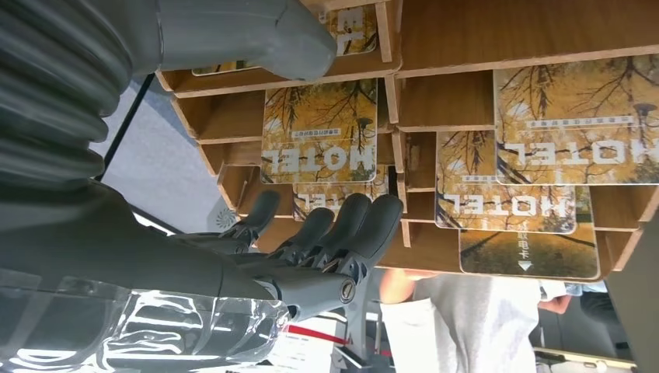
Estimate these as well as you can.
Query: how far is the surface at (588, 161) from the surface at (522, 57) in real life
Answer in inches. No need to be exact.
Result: 2 in
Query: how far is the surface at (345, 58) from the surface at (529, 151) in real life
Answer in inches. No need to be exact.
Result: 3 in
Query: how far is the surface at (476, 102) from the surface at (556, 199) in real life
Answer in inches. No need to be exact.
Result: 2 in
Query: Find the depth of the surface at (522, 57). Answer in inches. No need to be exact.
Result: 5 in
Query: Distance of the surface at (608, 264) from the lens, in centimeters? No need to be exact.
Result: 16 cm
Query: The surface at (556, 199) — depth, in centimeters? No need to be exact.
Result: 14 cm
